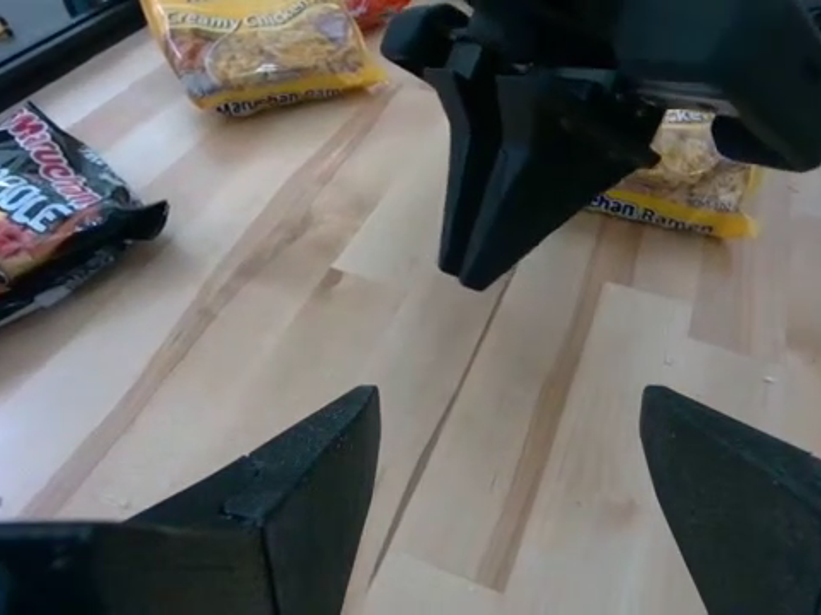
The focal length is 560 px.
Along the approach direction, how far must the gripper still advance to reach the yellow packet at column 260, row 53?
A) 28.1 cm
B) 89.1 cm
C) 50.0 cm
A
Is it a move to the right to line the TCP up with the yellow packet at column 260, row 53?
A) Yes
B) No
B
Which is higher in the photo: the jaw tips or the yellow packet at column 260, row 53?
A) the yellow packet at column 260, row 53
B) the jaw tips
A
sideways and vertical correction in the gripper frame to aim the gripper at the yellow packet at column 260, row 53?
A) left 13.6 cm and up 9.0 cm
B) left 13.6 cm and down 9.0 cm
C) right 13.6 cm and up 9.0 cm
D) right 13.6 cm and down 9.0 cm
A
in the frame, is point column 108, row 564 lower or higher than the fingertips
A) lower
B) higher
A
